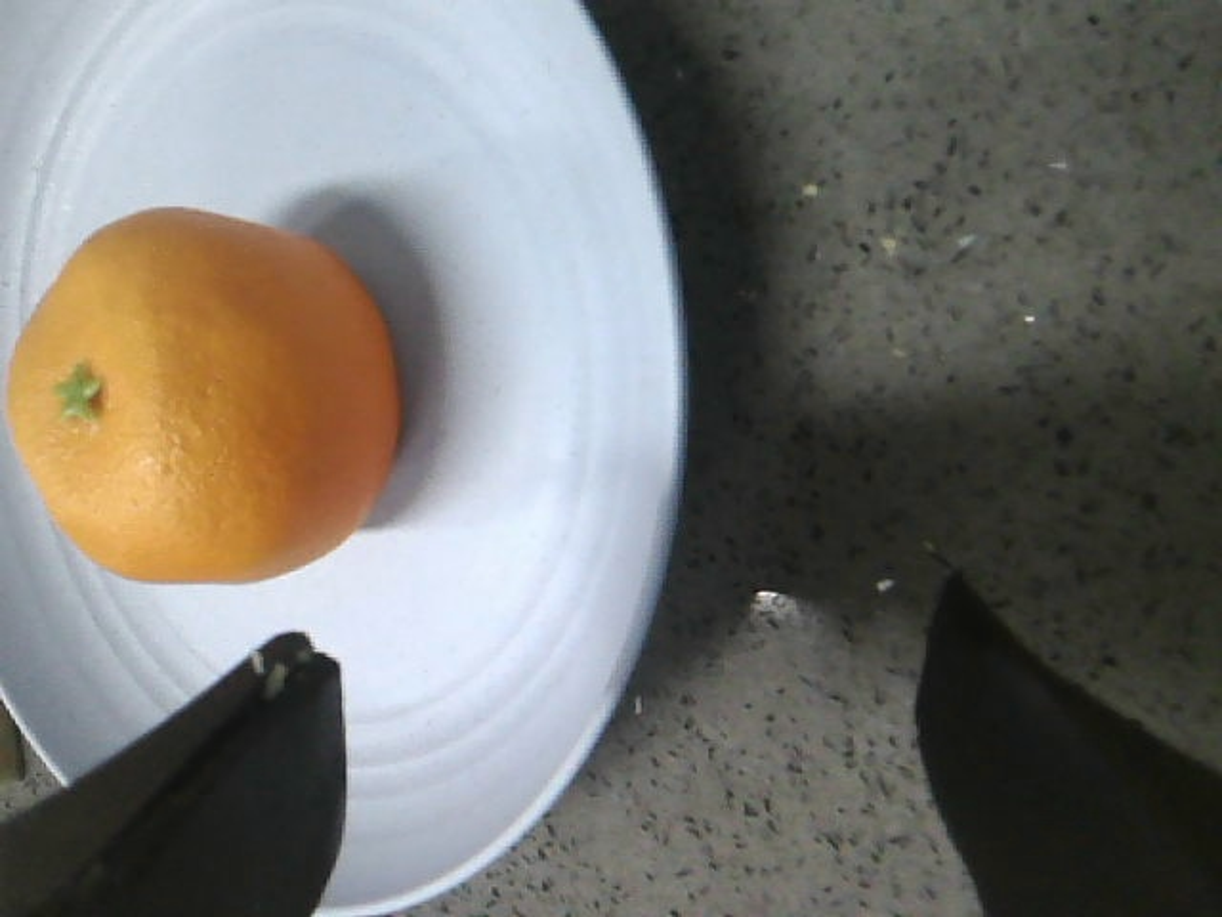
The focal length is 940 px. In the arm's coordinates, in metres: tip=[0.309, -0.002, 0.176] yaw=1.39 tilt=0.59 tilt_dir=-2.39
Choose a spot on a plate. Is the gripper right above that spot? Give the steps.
Plate: at (451, 142)
Spot straight below the gripper: (786, 604)
Gap right in the picture: about -0.066 m
Gap up in the picture: about 0.091 m
Picture right, in the arm's axes = (cos(yaw), sin(yaw)) = (cos(1.39), sin(1.39)) = (0.180, 0.984)
Picture up, in the arm's axes = (-sin(yaw), cos(yaw)) = (-0.984, 0.180)
Move = gap right * picture right + gap up * picture up = -0.066 * (0.180, 0.984) + 0.091 * (-0.984, 0.180) = (-0.101, -0.049) m
New position = tip + move = (0.309, -0.002) + (-0.101, -0.049) = (0.208, -0.051) m
Length of the move = sqrt((-0.101)^2 + (-0.049)^2) = 0.112 m
Lined up (within 0.02 m)? 0.112 >= 0.02, so no
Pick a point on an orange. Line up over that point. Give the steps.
Orange: at (205, 392)
Spot straight below the gripper: (786, 604)
Gap right in the picture: about -0.079 m
Gap up in the picture: about 0.039 m
Picture right, in the arm's axes = (cos(yaw), sin(yaw)) = (cos(1.39), sin(1.39)) = (0.180, 0.984)
Picture up, in the arm's axes = (-sin(yaw), cos(yaw)) = (-0.984, 0.180)
Move = gap right * picture right + gap up * picture up = -0.079 * (0.180, 0.984) + 0.039 * (-0.984, 0.180) = (-0.053, -0.071) m
New position = tip + move = (0.309, -0.002) + (-0.053, -0.071) = (0.256, -0.073) m
Length of the move = sqrt((-0.053)^2 + (-0.071)^2) = 0.089 m
Lined up before the move (within 0.02 m)? 0.089 >= 0.02, so no
